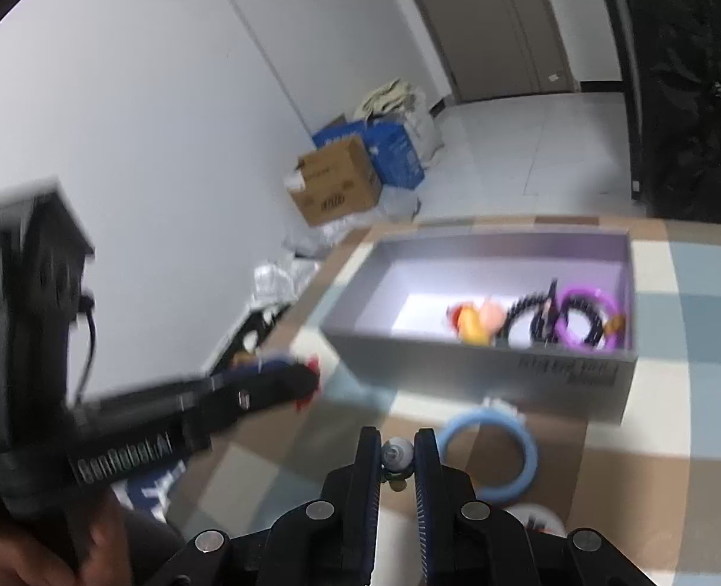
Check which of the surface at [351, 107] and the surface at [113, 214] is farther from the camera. surface at [351, 107]
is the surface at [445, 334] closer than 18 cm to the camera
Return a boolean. False
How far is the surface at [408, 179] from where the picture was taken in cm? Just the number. 141.8
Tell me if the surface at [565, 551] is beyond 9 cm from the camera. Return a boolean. False
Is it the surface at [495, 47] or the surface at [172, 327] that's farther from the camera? surface at [495, 47]
